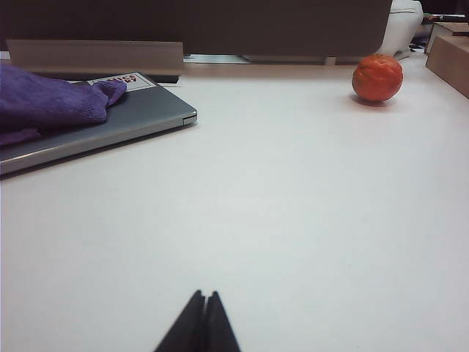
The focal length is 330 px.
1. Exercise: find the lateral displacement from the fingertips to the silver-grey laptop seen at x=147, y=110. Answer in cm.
12.9 cm left, approximately.
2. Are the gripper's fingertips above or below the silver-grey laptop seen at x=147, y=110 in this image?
The gripper's fingertips appear below the silver-grey laptop seen at x=147, y=110 in the image.
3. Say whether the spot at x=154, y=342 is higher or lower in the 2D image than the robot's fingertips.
In the 2D image, the spot at x=154, y=342 appears lower than the robot's fingertips.
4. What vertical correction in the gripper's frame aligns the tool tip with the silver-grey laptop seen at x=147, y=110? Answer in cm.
Shift 8.9 cm down.
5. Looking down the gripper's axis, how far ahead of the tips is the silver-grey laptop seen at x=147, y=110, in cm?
It's 38.9 cm.
